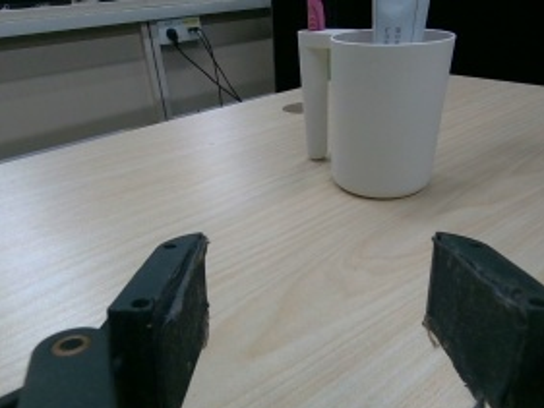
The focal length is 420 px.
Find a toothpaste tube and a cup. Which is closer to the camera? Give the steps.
Toothpaste tube: at (392, 28), depth ≈ 26.1 cm
Cup: at (388, 78), depth ≈ 23.6 cm
Compare the depths: 23.6 < 26.1
Closer to the camera: cup
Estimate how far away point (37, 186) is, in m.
0.34
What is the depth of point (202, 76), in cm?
161.6
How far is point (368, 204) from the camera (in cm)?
28.0
